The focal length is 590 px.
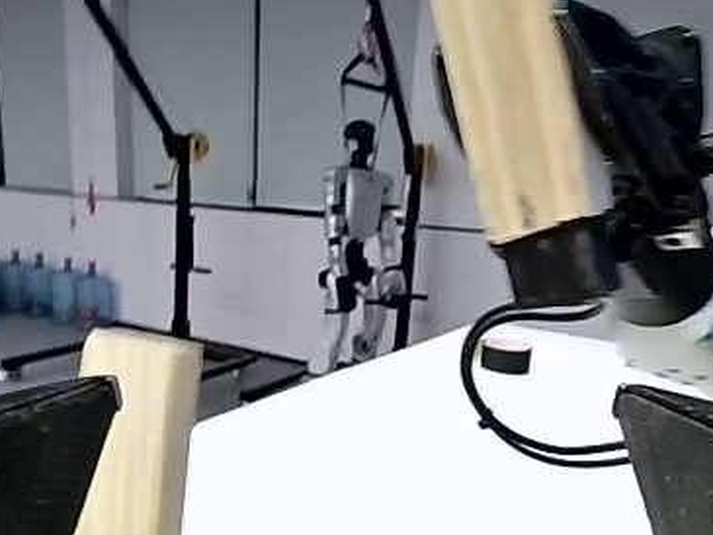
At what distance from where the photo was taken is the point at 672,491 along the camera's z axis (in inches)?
3.03

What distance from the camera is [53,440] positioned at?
0.261 ft

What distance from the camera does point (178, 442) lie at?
126 millimetres

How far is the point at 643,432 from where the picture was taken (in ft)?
0.284

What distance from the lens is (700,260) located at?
29.1cm

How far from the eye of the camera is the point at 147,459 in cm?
12.4

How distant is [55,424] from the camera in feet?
0.264

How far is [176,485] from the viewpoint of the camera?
4.95 inches

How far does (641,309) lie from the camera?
0.300 metres
